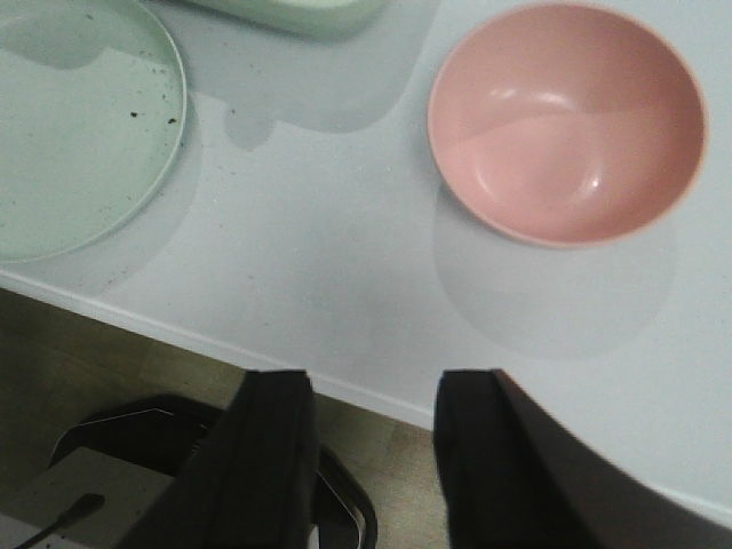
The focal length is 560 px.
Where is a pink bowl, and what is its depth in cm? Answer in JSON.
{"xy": [567, 126], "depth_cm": 33.2}
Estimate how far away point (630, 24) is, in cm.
29.6
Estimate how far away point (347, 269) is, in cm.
32.8
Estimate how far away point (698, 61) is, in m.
0.350
